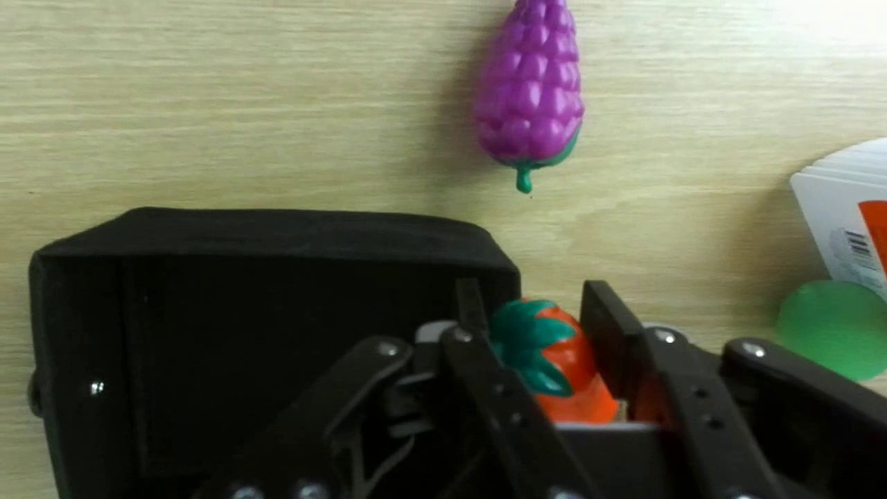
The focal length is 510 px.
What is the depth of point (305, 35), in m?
0.22
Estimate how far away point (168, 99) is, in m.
0.22
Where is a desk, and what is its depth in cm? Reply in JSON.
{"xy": [242, 139], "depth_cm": 22.7}
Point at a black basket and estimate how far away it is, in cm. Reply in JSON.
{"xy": [312, 232], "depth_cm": 20.3}
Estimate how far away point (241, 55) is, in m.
0.22
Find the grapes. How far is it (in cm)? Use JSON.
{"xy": [531, 97], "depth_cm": 19.4}
